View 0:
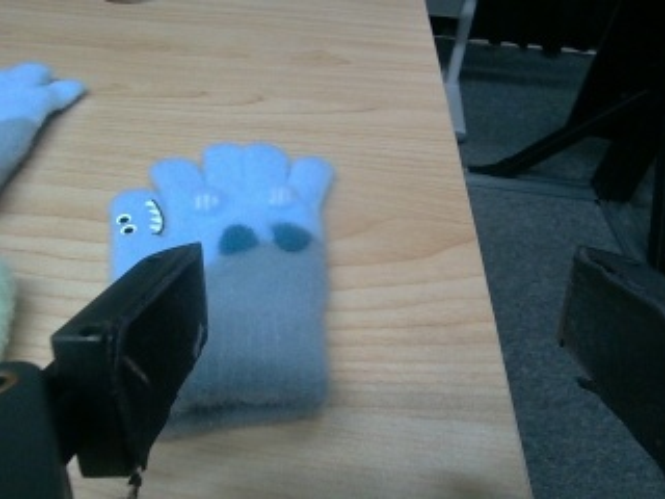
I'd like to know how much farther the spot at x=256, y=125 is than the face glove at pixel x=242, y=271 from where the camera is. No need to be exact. 3 inches.
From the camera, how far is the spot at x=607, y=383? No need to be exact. 3 inches.
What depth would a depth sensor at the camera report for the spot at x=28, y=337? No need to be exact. 5 inches.
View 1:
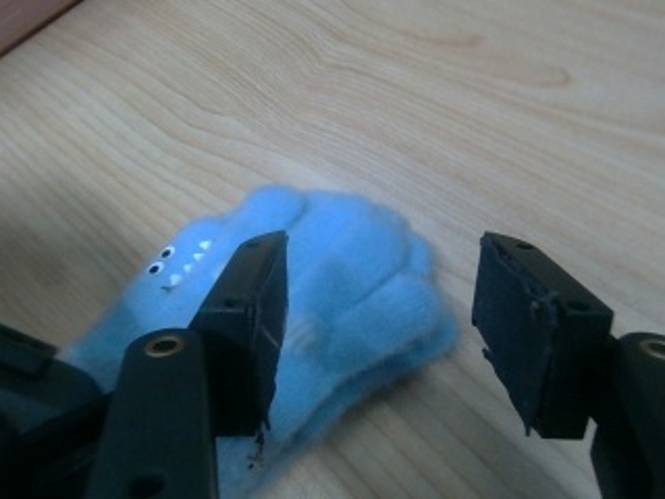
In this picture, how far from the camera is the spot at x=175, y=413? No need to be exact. 2 inches.
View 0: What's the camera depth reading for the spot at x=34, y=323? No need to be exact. 5 inches.
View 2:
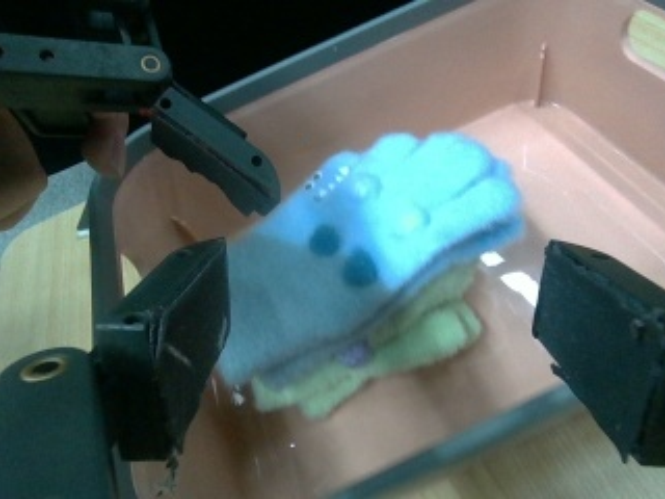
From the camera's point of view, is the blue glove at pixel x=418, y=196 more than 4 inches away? Yes.
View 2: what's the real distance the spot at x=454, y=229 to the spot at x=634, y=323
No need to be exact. 4 inches.
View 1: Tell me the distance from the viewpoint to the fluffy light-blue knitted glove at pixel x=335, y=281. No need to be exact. 5 inches.
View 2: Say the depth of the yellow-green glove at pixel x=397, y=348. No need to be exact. 7 inches.
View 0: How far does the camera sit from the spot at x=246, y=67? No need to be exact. 11 inches.
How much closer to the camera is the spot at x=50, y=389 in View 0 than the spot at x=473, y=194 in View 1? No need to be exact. 4 inches.
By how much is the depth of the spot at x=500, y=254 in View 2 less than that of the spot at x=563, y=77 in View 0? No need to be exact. 59 inches.
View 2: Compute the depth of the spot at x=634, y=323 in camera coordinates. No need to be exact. 3 inches.
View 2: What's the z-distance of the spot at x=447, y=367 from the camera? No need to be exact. 8 inches.
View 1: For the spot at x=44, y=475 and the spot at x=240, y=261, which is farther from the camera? The spot at x=240, y=261.
